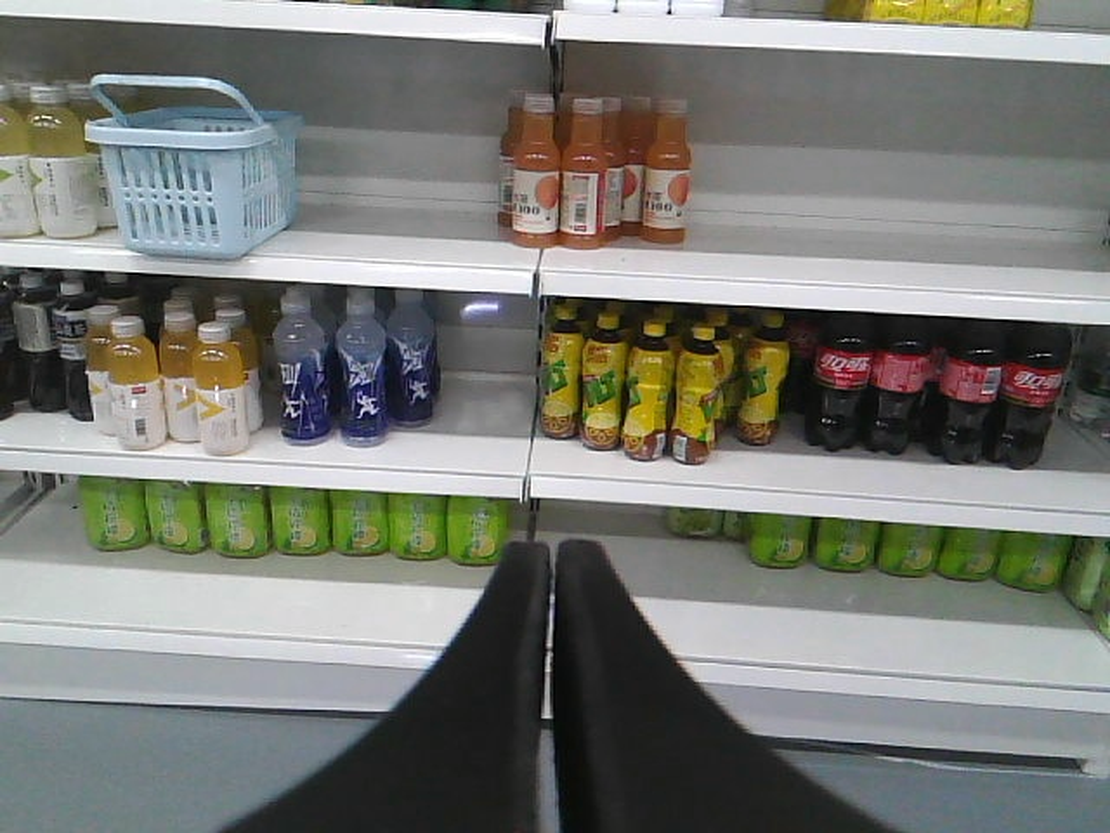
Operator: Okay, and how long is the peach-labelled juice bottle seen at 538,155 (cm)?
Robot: 19.9 centimeters
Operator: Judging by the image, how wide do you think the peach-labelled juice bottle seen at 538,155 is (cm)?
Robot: 6.1 centimeters
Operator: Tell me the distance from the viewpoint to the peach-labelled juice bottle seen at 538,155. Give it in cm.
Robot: 114.9 centimeters
